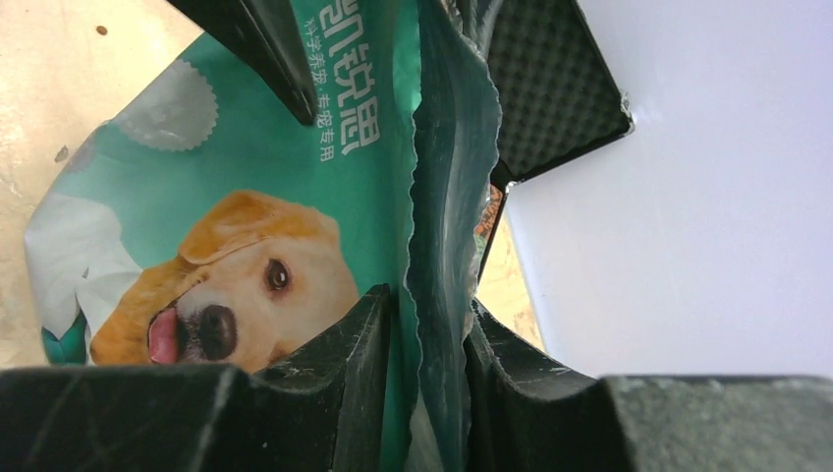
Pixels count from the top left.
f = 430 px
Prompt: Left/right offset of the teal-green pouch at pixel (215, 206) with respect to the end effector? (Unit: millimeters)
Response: Left: 85 mm.

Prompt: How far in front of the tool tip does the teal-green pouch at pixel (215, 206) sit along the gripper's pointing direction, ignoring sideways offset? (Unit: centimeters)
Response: 4.9 cm.

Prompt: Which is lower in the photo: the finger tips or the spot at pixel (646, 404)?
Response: The spot at pixel (646, 404).

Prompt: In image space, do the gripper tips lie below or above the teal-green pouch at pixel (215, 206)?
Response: Below.

